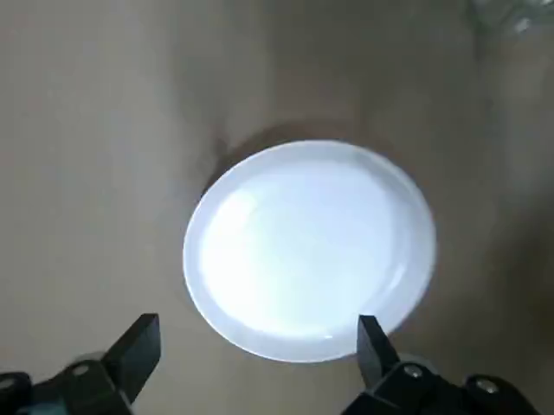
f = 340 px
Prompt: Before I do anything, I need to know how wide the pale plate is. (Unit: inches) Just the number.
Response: 7.6

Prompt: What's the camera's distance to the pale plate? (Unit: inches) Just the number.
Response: 10.5

